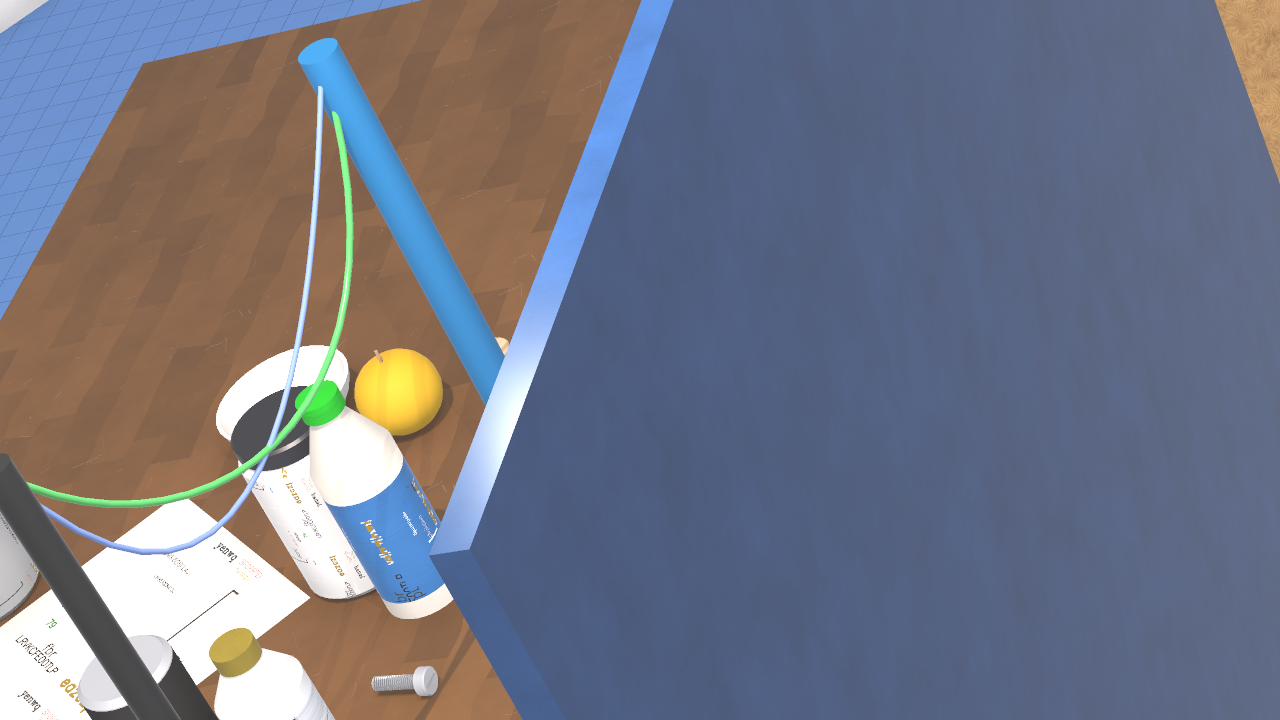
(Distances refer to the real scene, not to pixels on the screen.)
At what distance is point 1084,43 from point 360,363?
0.582 m

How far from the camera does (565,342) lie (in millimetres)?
1602

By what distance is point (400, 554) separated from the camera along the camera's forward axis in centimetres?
226.8

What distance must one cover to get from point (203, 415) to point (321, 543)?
324 millimetres

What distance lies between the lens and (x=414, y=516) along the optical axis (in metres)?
2.265

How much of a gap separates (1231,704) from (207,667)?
0.751 m

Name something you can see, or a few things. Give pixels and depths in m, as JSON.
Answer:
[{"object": "bolt", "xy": [415, 681], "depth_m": 2.221}]

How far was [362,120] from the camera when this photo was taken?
203.9cm

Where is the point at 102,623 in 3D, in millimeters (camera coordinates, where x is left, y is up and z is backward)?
(287, -141, -1850)

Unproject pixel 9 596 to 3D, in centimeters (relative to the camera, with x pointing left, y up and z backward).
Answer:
(45.3, -17.0, -248.5)

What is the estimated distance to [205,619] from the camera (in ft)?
7.857

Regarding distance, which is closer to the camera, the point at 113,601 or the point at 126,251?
the point at 113,601

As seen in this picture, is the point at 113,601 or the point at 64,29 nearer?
the point at 113,601

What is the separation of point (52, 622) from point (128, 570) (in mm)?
65

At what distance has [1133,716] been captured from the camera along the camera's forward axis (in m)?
2.312

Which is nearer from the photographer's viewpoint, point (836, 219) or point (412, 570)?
point (836, 219)

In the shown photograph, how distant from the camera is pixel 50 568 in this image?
1.824m

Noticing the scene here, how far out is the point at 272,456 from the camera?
7.453 ft
